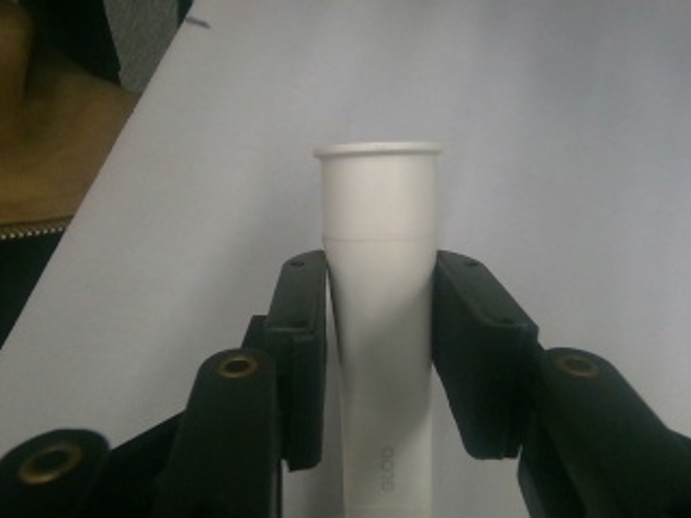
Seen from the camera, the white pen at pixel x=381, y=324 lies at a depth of 9.0 centimeters.
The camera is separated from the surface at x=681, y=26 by 18.2 centimeters.
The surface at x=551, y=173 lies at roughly 15.8 centimeters from the camera.
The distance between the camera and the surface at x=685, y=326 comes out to 15.0 centimeters.
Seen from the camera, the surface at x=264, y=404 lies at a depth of 6.0 centimeters.
